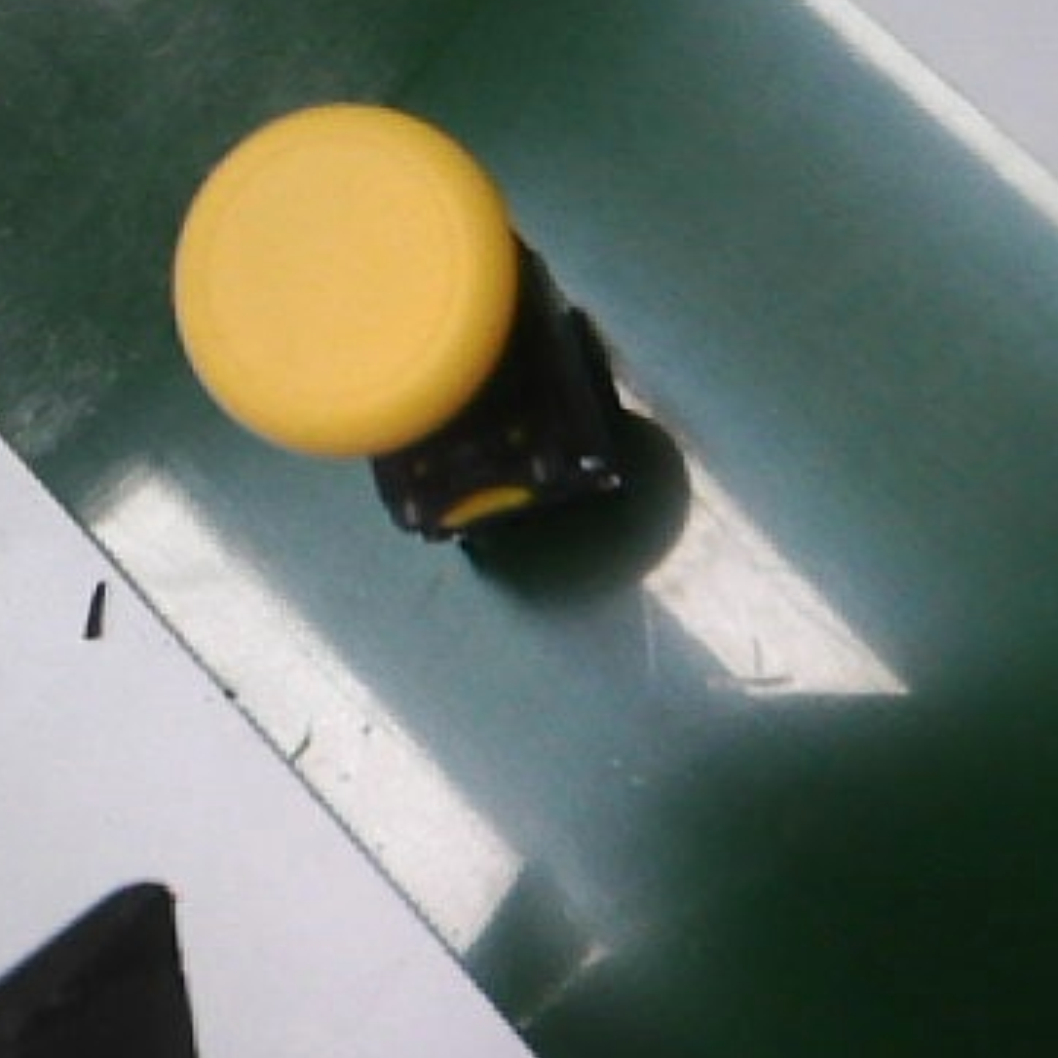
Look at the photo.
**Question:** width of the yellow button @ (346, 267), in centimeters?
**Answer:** 3.4

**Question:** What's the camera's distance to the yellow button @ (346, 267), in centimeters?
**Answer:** 14.3

